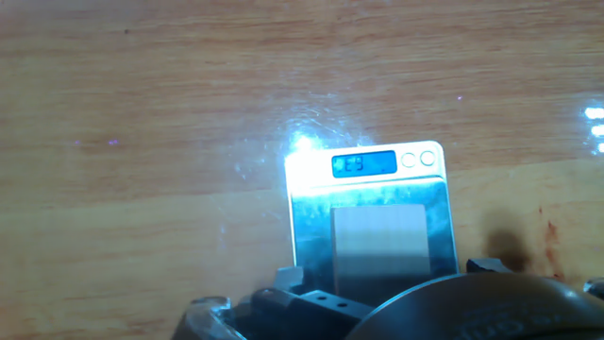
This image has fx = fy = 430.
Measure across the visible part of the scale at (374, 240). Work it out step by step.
Real span: about 10.3 cm
Opposite edges: (292, 232), (450, 218)
Span in the image = sqrt((450 - 292)^2 + (232 - 218)^2) = 159 px
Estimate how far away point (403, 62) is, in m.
0.303
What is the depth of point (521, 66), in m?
0.301
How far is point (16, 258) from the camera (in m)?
0.295
